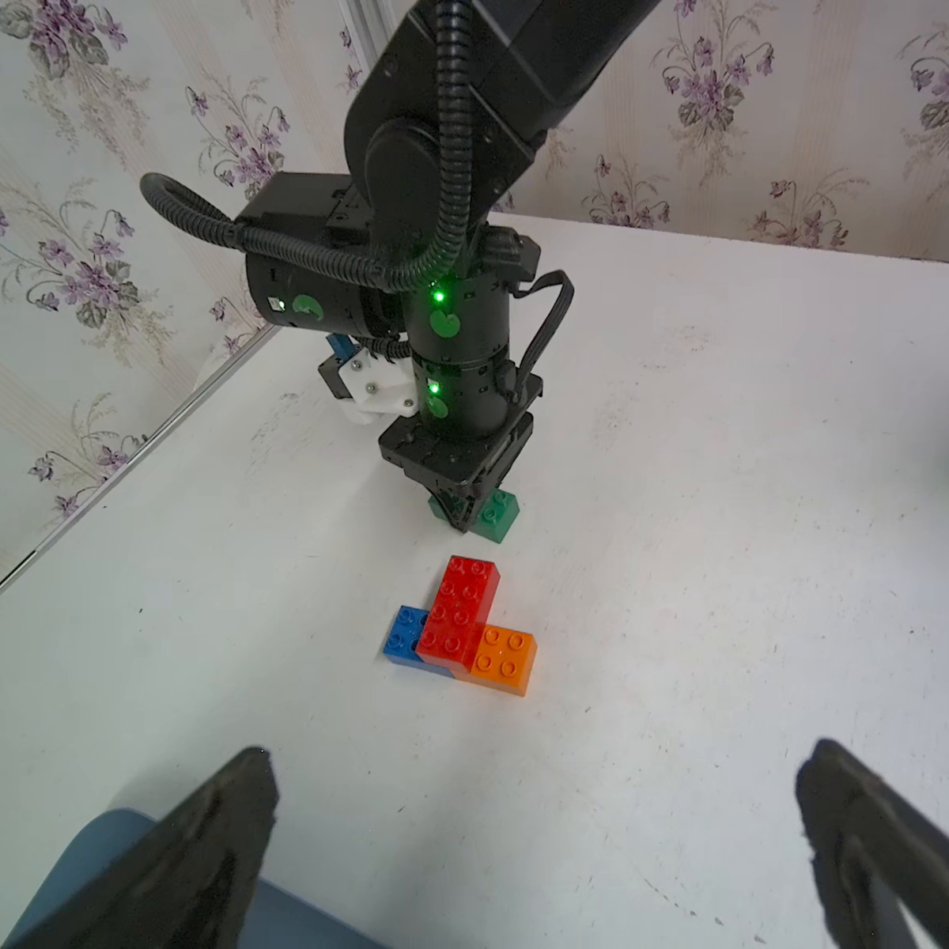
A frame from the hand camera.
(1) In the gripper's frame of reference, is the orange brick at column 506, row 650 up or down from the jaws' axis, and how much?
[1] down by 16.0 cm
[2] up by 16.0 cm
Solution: [1]
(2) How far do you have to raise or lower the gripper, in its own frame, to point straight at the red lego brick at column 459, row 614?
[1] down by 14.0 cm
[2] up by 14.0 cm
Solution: [1]
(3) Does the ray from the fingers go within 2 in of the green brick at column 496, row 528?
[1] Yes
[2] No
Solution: [2]
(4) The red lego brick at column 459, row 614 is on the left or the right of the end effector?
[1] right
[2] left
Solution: [2]
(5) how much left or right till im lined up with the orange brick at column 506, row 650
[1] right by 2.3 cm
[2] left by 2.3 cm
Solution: [2]
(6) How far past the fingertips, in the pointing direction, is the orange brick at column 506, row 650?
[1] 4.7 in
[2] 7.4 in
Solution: [2]
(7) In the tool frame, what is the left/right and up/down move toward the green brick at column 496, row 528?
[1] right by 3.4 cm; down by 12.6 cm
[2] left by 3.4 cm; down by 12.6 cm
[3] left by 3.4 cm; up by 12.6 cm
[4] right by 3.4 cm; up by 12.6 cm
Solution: [2]
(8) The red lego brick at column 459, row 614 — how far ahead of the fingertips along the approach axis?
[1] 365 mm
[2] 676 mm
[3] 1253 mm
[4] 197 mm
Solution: [4]
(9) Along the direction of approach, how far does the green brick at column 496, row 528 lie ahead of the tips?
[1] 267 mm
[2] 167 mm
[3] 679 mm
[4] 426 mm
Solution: [1]
